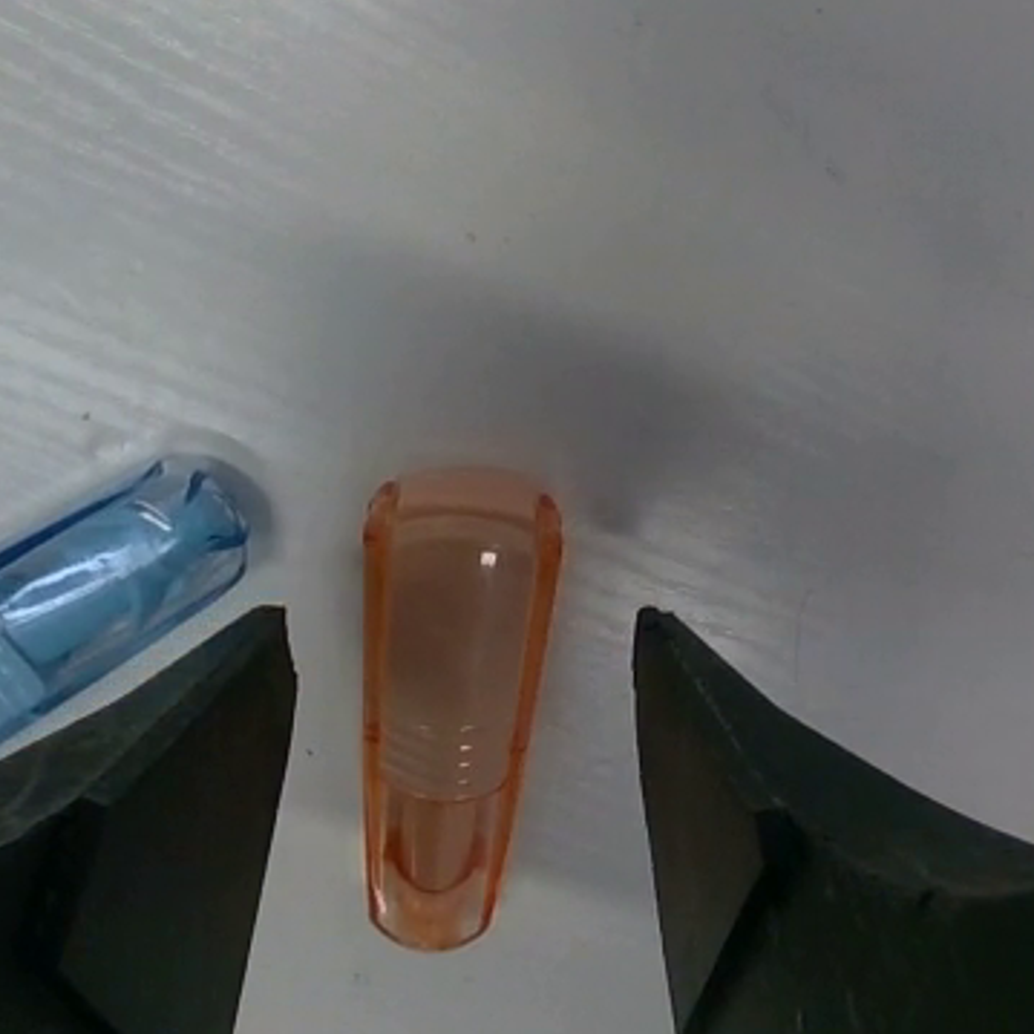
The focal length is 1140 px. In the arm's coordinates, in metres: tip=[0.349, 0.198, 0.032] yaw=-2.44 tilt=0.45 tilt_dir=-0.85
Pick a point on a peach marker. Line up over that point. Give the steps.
Peach marker: pixel (459, 715)
Where the gripper would land: (461, 613)
Error right in the picture ≈ -0.001 m
Error up in the picture ≈ -0.018 m
Picture right, in the arm's axes = (cos(yaw), sin(yaw)) = (cos(-2.44), sin(-2.44)) = (-0.764, -0.645)
Picture up, in the arm's axes = (-sin(yaw), cos(yaw)) = (0.645, -0.764)
Move = error right · picture right + error up · picture up = -0.001 · (-0.764, -0.645) + (-0.018) · (0.645, -0.764) = (-0.011, 0.014) m
Target = tip + move = (0.349, 0.198) + (-0.011, 0.014) = (0.338, 0.212) m
Distance to move = √((-0.011)² + 0.014²) = 0.018 m
Lined up already (within 0.02 m)? 0.018 < 0.02, so yes
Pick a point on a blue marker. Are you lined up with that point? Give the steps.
Blue marker: pixel (4, 637)
Where the gripper would land: (461, 613)
Error right in the picture ≈ -0.064 m
Error up in the picture ≈ -0.004 m
Picture right, in the arm's axes = (cos(yaw), sin(yaw)) = (cos(-2.44), sin(-2.44)) = (-0.764, -0.645)
Picture up, in the arm's axes = (-sin(yaw), cos(yaw)) = (0.645, -0.764)
Move = error right · picture right + error up · picture up = -0.064 · (-0.764, -0.645) + (-0.004) · (0.645, -0.764) = (0.046, 0.044) m
Target = tip + move = (0.349, 0.198) + (0.046, 0.044) = (0.395, 0.242) m
Distance to move = √(0.046² + 0.044²) = 0.064 m
Lined up (within 0.02 m)? 0.064 ≥ 0.02, so no
